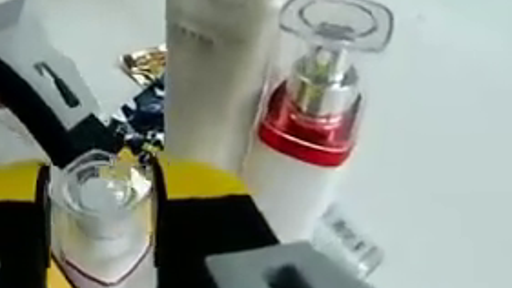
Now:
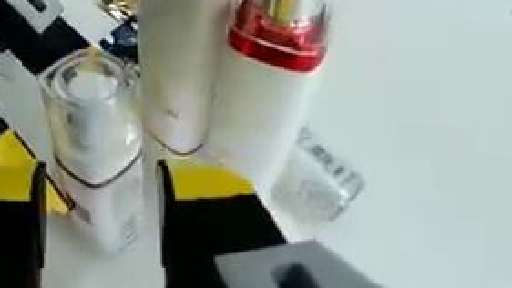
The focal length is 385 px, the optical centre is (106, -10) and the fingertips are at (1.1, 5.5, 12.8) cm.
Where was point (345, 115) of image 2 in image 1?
[366, 186]
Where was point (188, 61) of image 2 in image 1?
[216, 147]
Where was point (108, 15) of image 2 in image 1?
[131, 79]
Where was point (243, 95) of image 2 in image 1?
[270, 187]
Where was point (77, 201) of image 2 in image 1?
out of view
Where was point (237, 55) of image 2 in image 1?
[267, 148]
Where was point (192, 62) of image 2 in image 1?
[220, 149]
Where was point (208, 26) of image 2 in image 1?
[238, 113]
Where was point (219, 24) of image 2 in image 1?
[249, 111]
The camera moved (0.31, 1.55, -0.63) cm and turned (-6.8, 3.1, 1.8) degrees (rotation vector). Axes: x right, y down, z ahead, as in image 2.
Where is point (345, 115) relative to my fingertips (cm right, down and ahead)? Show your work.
In image 1: (366, 186)
Lens distortion: too large to triangulate
Depth by eye ≈ 23.0 cm
Right of the camera ≈ 17.4 cm
Down from the camera ≈ 9.2 cm
From the fingertips = (right, down, depth) − fingertips = (17.4, 9.2, 23.0) − (1.1, 5.5, 12.8) = (16.3, 3.7, 10.2) cm
Is that point where the fingertips would close? no
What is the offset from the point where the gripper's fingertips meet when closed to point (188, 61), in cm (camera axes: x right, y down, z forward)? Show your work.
In image 1: (216, 147)
Lens distortion: too large to triangulate
Depth by eye ≈ 15.8 cm
Right of the camera ≈ 3.5 cm
Down from the camera ≈ 3.0 cm
From the fingertips = (right, down, depth) − fingertips = (3.5, 3.0, 15.8) − (1.1, 5.5, 12.8) = (2.4, -2.5, 3.0) cm
Is that point where the fingertips would close? no
